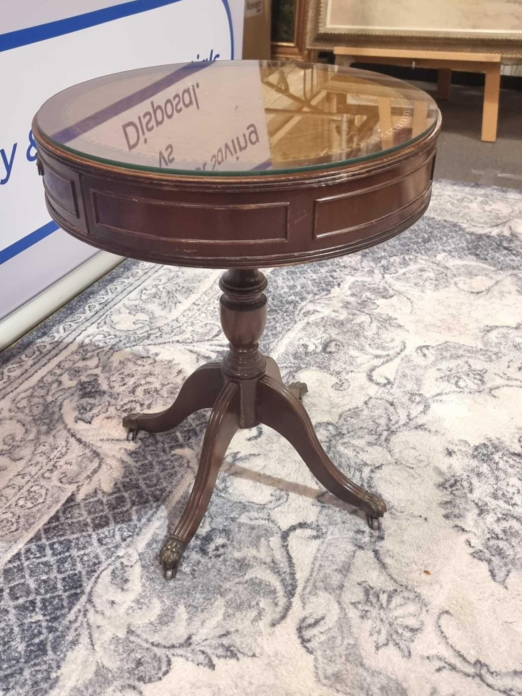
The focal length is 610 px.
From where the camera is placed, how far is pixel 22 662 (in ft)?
3.15

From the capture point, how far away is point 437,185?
2732 millimetres

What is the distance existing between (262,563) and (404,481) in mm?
368

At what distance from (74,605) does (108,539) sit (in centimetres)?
14

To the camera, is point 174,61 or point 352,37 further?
point 352,37

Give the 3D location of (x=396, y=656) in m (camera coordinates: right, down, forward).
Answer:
(0.22, 0.49, 0.98)

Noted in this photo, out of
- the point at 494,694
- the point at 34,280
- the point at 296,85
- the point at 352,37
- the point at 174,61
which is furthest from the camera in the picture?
the point at 352,37

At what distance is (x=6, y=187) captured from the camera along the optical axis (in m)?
1.60

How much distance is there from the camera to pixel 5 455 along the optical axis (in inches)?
53.5

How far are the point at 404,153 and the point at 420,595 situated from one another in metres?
0.74

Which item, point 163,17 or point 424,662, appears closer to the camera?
point 424,662

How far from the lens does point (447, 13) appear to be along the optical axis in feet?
10.4

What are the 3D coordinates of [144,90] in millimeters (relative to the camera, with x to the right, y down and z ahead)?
(-206, -458, 1090)

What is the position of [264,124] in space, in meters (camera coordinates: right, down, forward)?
(0.01, -0.33, 0.92)

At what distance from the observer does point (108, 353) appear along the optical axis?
5.57 ft

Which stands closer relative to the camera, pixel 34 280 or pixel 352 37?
pixel 34 280

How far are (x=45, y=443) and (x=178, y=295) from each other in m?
0.73

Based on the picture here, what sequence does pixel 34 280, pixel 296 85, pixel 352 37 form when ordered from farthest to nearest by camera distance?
pixel 352 37
pixel 34 280
pixel 296 85

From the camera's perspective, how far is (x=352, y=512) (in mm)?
1228

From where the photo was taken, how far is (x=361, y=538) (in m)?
1.17

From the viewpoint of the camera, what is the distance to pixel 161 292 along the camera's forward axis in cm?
199

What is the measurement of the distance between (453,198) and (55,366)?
5.95 ft

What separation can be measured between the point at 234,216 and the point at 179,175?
0.27ft
